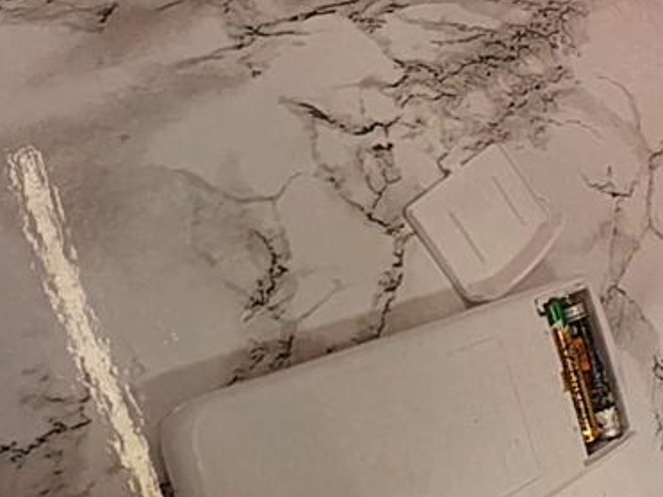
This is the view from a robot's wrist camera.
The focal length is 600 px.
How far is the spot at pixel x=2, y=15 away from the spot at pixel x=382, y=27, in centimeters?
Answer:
Approximately 11.3 cm.
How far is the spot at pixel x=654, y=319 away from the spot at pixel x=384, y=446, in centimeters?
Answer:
Approximately 13.7 cm.
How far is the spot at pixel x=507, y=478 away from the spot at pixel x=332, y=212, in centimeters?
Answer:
Approximately 7.9 cm.
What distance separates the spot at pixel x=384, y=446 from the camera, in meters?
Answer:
0.121 m.
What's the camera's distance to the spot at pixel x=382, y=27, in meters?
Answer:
About 0.185 m from the camera.
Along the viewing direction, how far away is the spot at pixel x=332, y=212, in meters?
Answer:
Close to 0.155 m.
